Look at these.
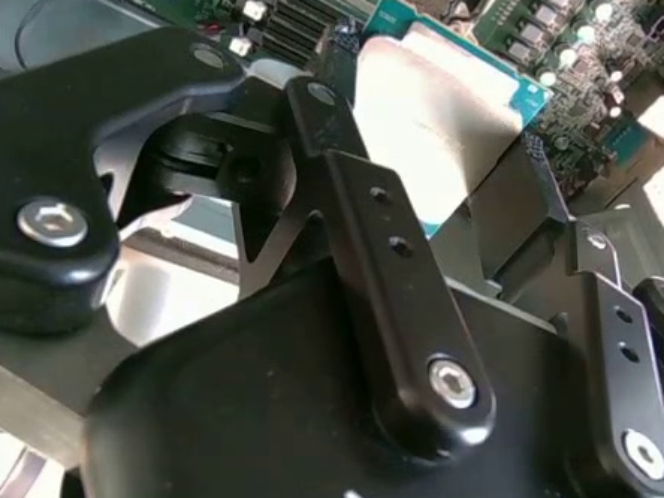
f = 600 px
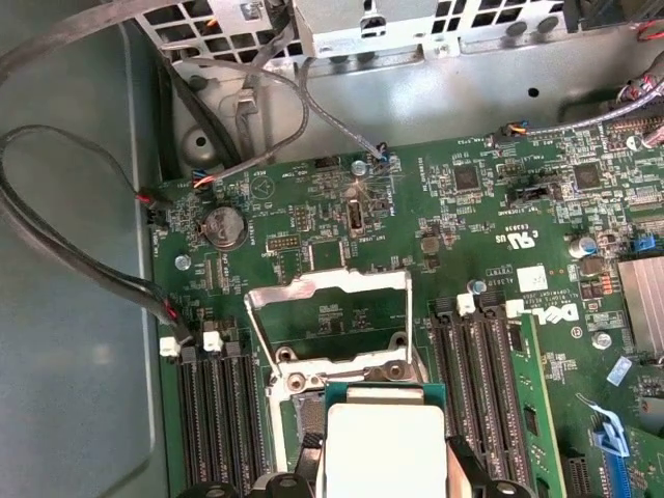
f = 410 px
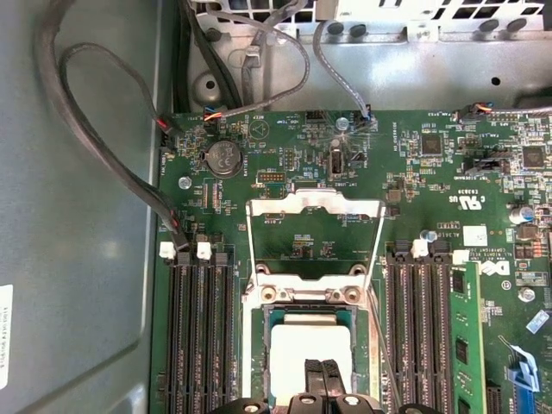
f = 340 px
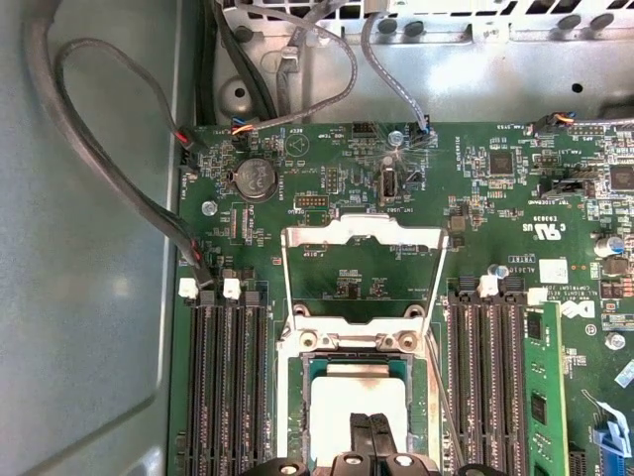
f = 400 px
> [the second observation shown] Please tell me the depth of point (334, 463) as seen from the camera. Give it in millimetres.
144 mm
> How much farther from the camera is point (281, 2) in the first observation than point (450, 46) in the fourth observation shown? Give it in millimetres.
86 mm
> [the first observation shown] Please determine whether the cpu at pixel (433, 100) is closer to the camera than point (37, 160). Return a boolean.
false
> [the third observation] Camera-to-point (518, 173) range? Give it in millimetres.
197 mm
